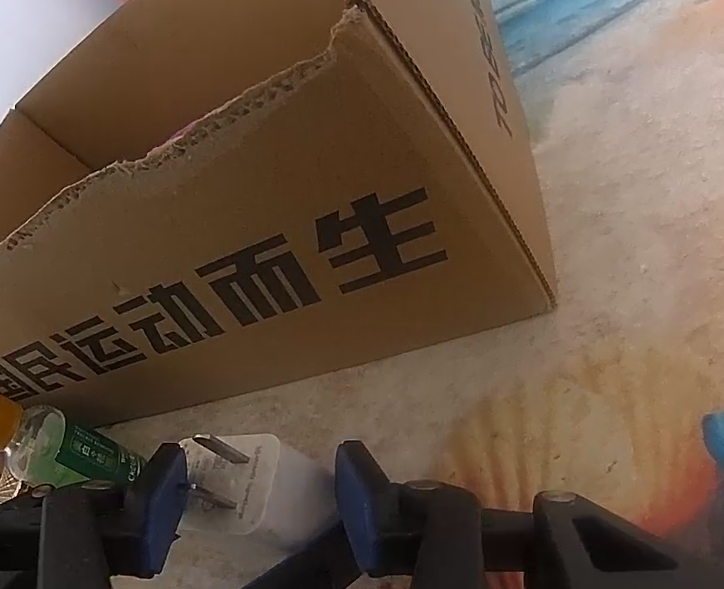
The surface at (676, 169) sits 18 centimetres from the camera.
Seen from the camera, the surface at (713, 79) lies at a depth of 19 centimetres.
In camera coordinates, the surface at (545, 386) has a depth of 17 centimetres.
From where the picture was taken, the surface at (546, 433) is about 16 centimetres away.
The estimated depth of the surface at (545, 537) from the camera is 8 centimetres.
The surface at (716, 223) sits 16 centimetres from the camera.
A straight line from the surface at (676, 169) to the surface at (545, 537) would be 15 centimetres long.
The depth of the surface at (269, 369) is 21 centimetres.
